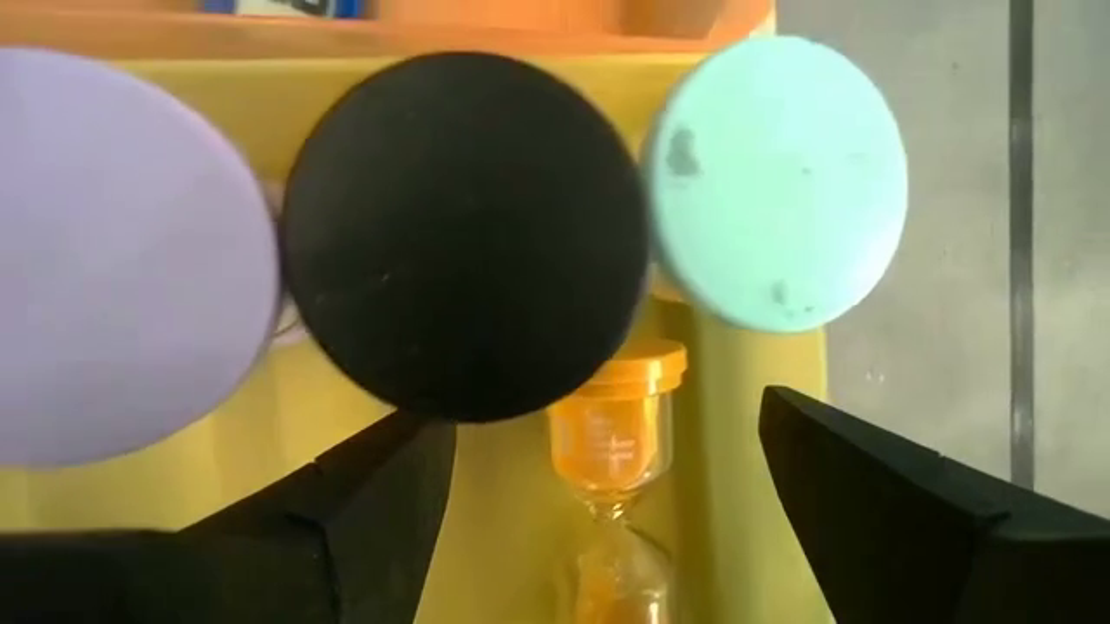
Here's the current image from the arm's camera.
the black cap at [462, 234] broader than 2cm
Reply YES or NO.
YES

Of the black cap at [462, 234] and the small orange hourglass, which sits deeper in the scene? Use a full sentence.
Between the small orange hourglass and the black cap at [462, 234], the one that lies farther from the camera is the small orange hourglass.

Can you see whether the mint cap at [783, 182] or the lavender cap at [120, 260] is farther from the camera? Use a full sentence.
Measured from the camera, the farther of the mint cap at [783, 182] and the lavender cap at [120, 260] is the mint cap.

